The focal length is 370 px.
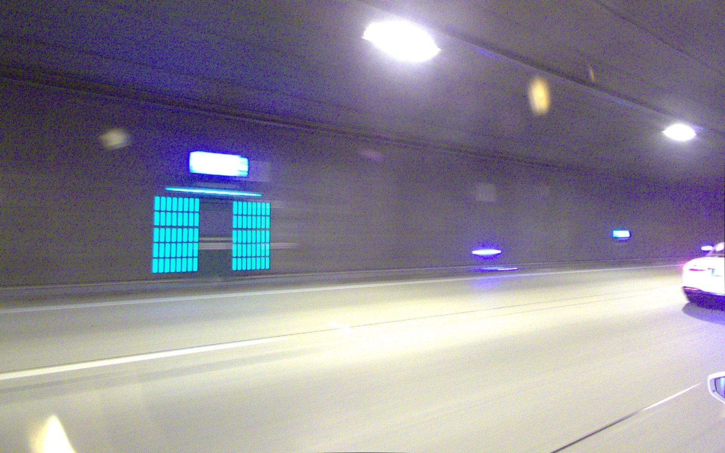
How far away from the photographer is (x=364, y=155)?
11885mm

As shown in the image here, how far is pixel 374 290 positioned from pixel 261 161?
4.67 m

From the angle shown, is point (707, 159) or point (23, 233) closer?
point (23, 233)

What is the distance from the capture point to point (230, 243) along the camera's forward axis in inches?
389

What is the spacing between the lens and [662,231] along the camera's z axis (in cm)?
2192

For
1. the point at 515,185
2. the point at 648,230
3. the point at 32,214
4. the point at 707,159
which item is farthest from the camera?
the point at 648,230

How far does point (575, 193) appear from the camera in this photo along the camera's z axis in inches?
699

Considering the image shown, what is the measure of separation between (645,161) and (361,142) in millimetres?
15266

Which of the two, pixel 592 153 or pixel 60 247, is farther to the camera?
pixel 592 153

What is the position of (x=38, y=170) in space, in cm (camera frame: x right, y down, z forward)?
(-686, -118, 780)

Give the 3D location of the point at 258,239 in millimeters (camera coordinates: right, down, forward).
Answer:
(-2898, 278, 10101)

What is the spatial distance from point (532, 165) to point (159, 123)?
1430cm

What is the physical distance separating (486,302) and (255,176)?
6.65 metres

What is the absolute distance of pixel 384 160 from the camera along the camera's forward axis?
1231cm

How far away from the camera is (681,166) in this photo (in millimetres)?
19666

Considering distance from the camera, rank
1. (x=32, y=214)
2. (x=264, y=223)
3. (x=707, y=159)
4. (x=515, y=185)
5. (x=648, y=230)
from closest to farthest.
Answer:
(x=32, y=214)
(x=264, y=223)
(x=515, y=185)
(x=707, y=159)
(x=648, y=230)

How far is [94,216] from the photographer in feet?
27.2

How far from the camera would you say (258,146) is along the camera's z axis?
33.5ft

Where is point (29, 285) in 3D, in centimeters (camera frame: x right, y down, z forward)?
(-687, 111, 761)

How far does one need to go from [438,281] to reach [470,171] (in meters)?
5.61

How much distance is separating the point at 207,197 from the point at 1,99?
4.26m

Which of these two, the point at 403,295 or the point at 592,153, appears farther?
the point at 592,153

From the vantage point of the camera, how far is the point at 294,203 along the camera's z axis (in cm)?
1066
